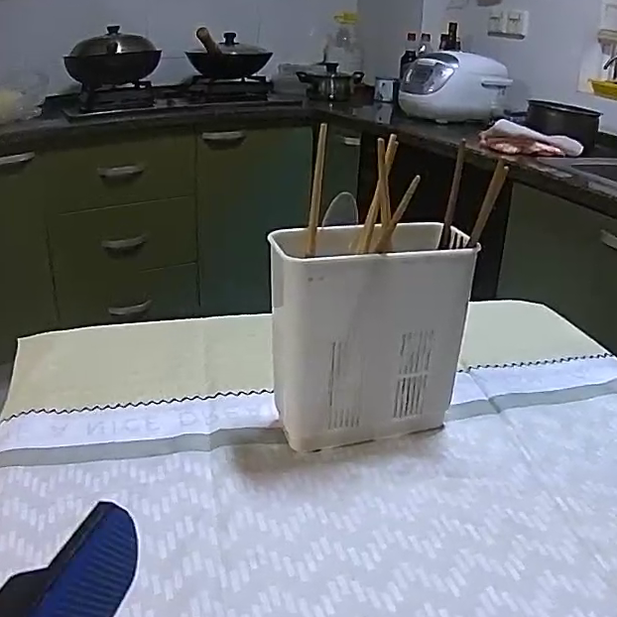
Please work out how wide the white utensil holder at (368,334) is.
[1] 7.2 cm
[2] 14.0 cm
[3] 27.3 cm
2
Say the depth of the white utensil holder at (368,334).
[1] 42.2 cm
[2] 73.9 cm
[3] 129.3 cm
1
